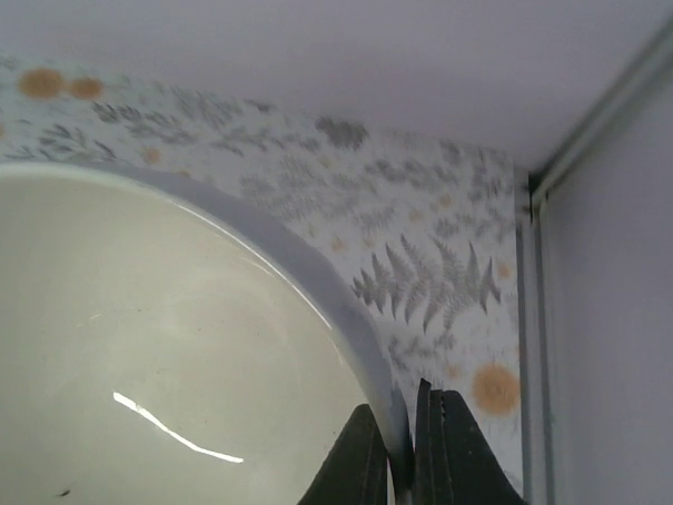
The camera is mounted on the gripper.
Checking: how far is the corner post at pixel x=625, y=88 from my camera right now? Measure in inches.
15.9 inches

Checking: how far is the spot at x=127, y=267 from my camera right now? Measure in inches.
4.8 inches

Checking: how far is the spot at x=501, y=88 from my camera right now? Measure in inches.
17.7 inches

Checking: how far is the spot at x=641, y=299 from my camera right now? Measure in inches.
13.8 inches

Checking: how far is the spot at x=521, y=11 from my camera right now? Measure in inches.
14.8 inches

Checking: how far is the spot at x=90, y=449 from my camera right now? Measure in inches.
5.4 inches

